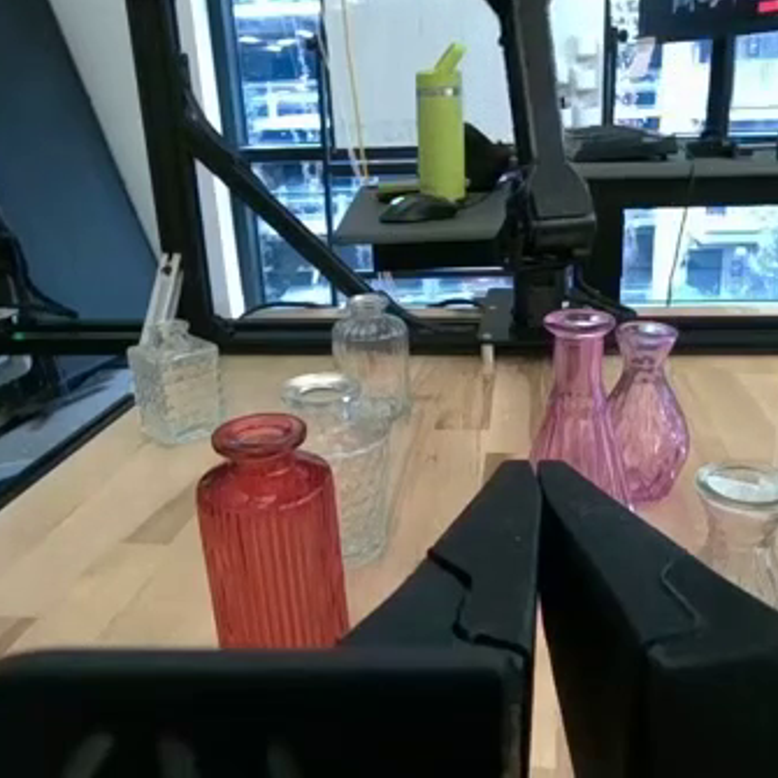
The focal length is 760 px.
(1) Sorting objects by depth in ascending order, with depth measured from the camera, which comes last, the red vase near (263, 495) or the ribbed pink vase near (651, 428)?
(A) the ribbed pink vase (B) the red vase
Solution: (A) the ribbed pink vase
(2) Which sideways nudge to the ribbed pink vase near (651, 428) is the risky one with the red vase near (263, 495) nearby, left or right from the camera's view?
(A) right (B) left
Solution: (B) left
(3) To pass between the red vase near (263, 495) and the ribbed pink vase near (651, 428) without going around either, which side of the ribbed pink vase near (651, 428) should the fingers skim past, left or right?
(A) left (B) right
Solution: (A) left
